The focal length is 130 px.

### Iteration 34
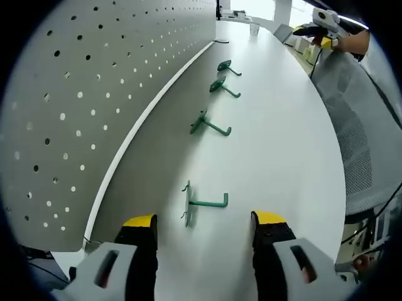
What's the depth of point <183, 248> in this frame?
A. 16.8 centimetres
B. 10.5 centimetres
B

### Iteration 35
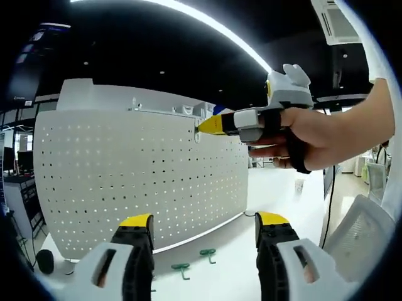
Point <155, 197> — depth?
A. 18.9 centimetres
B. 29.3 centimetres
B
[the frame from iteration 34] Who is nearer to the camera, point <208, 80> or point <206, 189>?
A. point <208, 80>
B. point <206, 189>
B
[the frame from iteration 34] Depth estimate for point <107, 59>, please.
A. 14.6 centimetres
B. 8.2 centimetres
B

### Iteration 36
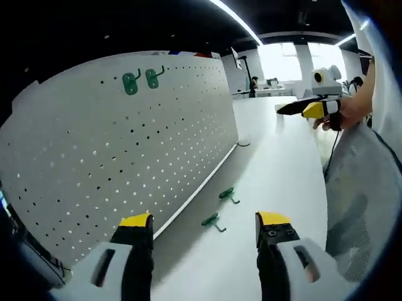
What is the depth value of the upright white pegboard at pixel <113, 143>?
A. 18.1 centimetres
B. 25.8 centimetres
A
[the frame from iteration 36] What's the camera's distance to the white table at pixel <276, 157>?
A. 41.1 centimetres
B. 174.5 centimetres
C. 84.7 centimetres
A

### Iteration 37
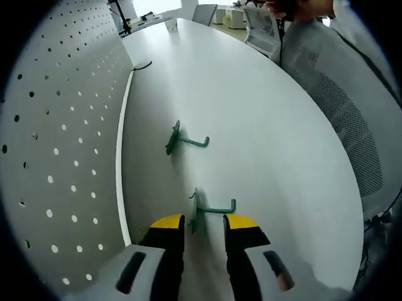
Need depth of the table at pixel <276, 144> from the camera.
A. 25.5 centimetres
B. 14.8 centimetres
B

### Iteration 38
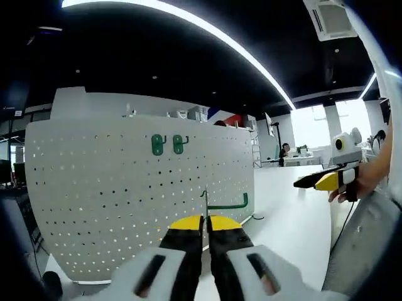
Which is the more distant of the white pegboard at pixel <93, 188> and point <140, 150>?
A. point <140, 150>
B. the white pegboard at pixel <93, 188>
A
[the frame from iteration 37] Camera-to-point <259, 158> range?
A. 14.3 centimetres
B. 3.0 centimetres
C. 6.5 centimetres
A

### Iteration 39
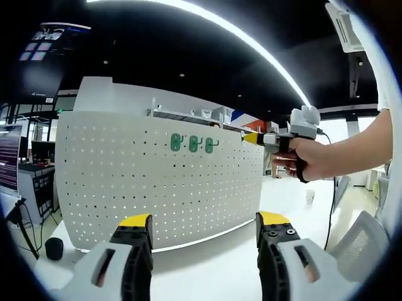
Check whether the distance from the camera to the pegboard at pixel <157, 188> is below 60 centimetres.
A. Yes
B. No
A
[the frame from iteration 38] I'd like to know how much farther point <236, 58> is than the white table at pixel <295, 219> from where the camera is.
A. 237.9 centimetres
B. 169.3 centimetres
B
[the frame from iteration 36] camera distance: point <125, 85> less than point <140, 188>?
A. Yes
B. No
A
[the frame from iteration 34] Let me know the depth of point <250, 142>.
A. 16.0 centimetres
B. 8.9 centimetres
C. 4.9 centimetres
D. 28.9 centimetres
A
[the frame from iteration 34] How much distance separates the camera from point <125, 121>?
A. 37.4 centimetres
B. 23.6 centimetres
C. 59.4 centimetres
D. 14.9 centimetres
D
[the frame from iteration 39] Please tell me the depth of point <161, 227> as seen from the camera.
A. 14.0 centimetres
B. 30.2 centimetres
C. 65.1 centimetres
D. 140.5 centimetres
B
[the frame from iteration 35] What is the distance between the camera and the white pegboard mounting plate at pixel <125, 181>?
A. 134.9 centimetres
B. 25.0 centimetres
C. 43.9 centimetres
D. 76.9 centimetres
B
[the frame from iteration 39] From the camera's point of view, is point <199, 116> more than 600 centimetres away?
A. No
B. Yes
A
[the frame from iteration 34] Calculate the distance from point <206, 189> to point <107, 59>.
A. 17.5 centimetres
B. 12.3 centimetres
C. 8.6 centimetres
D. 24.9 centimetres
A
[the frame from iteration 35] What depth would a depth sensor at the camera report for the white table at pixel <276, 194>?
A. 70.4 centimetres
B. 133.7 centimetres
A
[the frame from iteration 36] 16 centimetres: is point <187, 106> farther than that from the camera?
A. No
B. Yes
B
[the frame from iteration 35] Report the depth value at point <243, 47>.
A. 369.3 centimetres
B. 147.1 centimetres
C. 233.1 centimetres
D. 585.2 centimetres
B
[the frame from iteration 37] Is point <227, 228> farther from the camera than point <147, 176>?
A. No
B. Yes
A
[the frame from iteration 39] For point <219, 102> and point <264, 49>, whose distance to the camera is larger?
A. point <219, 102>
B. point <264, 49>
A
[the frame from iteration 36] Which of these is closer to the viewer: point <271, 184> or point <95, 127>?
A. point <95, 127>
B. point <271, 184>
A
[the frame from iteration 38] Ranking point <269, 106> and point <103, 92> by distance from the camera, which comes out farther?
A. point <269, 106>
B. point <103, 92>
A
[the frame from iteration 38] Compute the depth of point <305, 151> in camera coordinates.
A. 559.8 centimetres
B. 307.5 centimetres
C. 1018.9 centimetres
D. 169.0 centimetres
B
